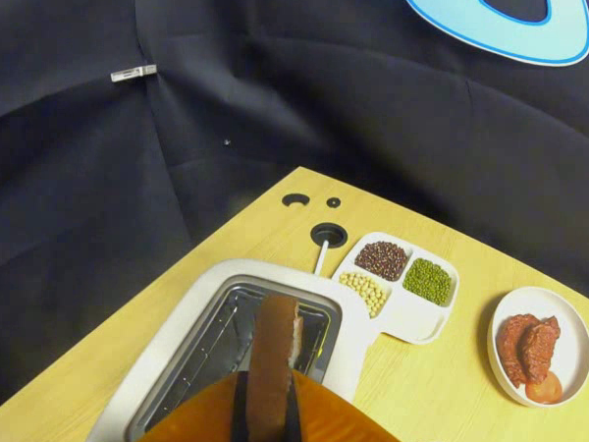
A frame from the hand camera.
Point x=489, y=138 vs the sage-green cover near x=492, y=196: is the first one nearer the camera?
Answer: I can't see the sage-green cover here.
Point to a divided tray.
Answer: x=408, y=313
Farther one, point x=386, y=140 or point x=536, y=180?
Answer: point x=386, y=140
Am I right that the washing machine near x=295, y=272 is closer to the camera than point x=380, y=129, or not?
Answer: No washing machine in view, so I can't say.
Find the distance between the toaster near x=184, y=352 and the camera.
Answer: 6.5 inches
